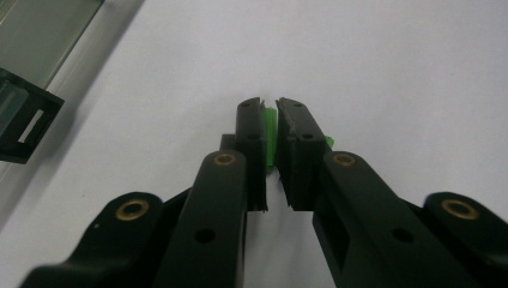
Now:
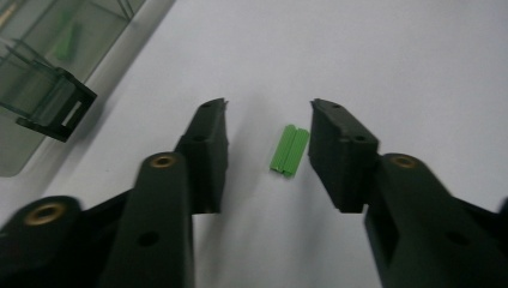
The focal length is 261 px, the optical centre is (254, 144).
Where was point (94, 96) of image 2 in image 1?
[60, 102]
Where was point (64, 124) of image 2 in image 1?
[21, 140]
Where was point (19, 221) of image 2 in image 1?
on the gripper
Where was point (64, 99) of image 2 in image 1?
[13, 110]
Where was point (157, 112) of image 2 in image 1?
[144, 118]
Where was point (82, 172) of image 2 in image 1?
[51, 199]
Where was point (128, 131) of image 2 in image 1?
[108, 144]
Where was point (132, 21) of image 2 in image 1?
[106, 0]
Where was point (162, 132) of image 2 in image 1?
[151, 144]
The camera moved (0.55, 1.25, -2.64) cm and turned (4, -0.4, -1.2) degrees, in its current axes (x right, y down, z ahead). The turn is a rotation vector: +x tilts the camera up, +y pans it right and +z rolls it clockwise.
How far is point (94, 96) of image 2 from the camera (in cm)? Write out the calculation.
Match in image 1: (60, 102)
Lens distortion: small
Corrected for the turn = (60, 102) rotated by (-4, 0.4, 1.2) degrees = (65, 117)
Parallax in x = 65 - 94 = -29 px
Pixels from centre = 65 - 254 = -189 px
Depth = (focal length * move right - pixels from centre * move ahead) / parallax = (261 * 0.55 - (-189) * (-2.64)) / (-29) = (143.55 - 498.96) / (-29) = -355.41 / (-29) = 12.3 cm
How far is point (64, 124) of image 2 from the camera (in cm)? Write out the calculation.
Match in image 1: (21, 140)
Lens distortion: small
Corrected for the turn = (21, 140) rotated by (-4, 0.4, 1.2) degrees = (24, 153)
Parallax in x = 24 - 64 = -40 px
Pixels from centre = 24 - 254 = -230 px
Depth = (focal length * move right - pixels from centre * move ahead) / parallax = (261 * 0.55 - (-230) * (-2.64)) / (-40) = (143.55 - 607.2) / (-40) = -463.65 / (-40) = 11.6 cm
